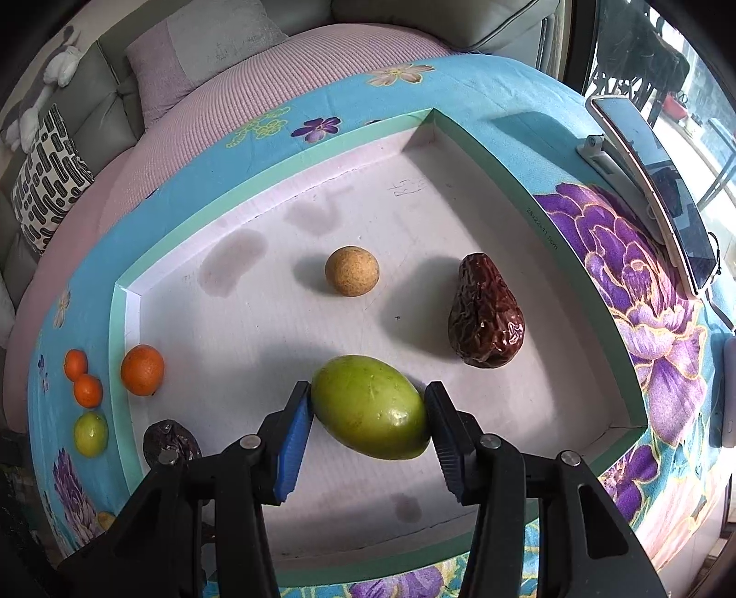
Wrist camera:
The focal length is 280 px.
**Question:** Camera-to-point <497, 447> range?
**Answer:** 7.0 cm

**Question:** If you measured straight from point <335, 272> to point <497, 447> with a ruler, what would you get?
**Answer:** 10.2 cm

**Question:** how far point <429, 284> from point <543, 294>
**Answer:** 6.3 cm

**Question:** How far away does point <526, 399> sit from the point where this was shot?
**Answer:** 11.6 cm

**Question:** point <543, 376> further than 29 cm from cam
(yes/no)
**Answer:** No

